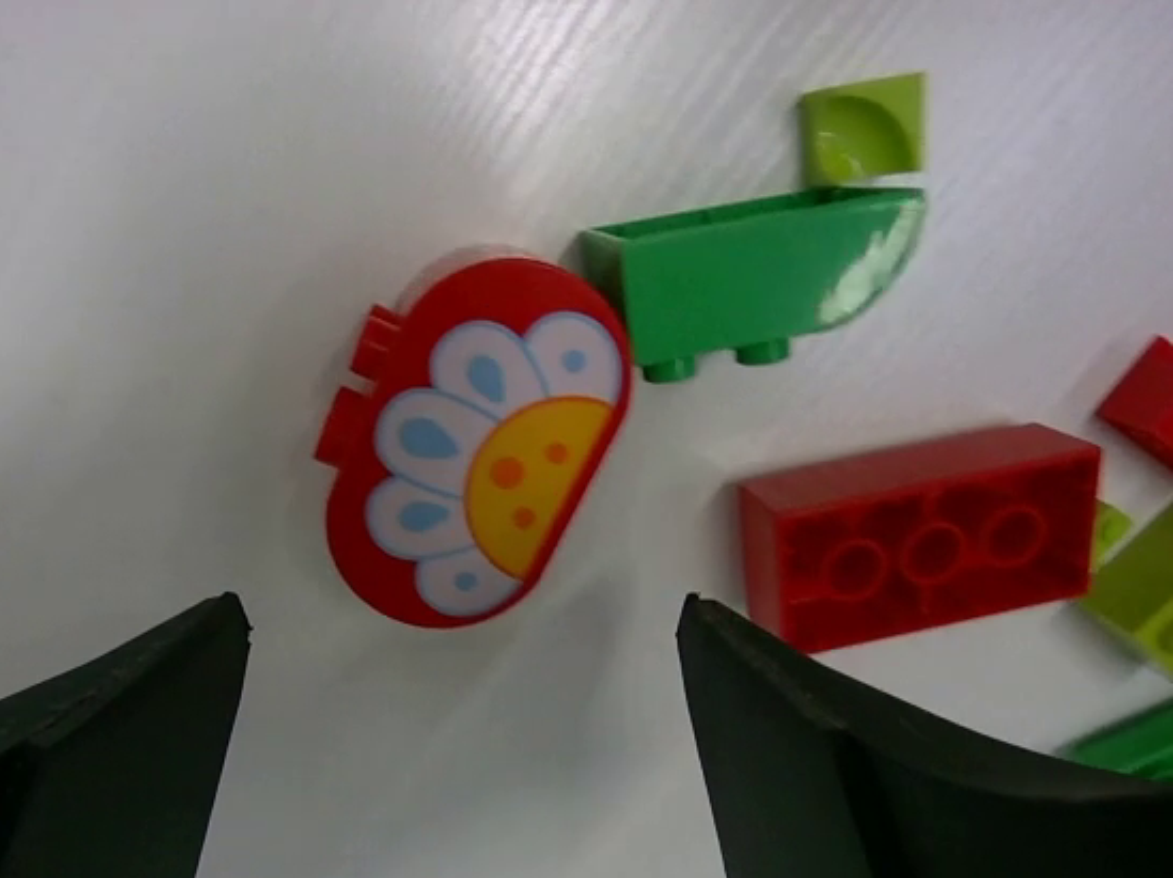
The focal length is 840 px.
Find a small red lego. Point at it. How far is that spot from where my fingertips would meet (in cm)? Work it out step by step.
Where the fingertips would meet: pixel (459, 617), depth ≈ 14.9 cm
Small red lego: pixel (885, 543), depth ≈ 16.1 cm
Ahead = object depth - fingertip depth = 16.1 - 14.9 = 1.2 cm
Right of the fingertips ≈ 8.2 cm
Down from the fingertips ≈ -1.3 cm
Distance = √(ahead² + right² + down²) = √(1.2² + 8.2² + (-1.3)²) = 8.4 cm
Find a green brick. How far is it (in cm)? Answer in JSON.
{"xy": [862, 127], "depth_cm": 14.2}
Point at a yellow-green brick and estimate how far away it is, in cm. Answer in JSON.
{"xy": [1127, 599], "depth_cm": 18.2}
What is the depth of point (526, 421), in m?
0.131
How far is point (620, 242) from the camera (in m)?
0.126
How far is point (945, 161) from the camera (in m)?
0.153
